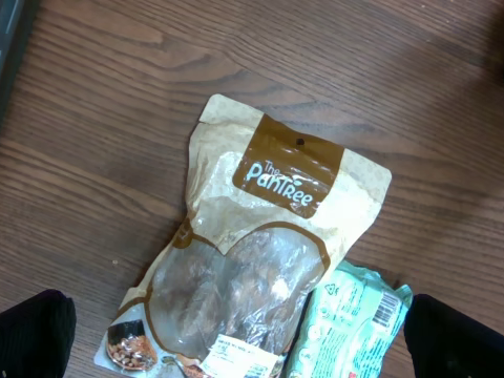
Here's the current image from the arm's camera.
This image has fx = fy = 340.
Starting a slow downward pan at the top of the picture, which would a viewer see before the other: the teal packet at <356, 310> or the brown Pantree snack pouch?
the brown Pantree snack pouch
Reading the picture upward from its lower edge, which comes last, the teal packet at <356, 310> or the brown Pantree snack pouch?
the brown Pantree snack pouch
